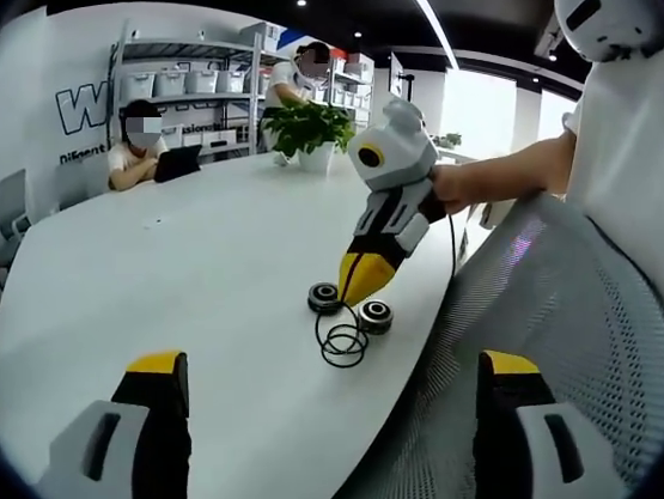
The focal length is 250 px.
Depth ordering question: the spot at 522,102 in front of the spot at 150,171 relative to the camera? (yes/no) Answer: no
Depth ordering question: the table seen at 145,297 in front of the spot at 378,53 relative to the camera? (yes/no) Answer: yes
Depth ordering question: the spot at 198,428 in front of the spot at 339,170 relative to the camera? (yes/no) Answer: yes
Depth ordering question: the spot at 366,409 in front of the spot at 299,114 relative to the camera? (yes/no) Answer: yes
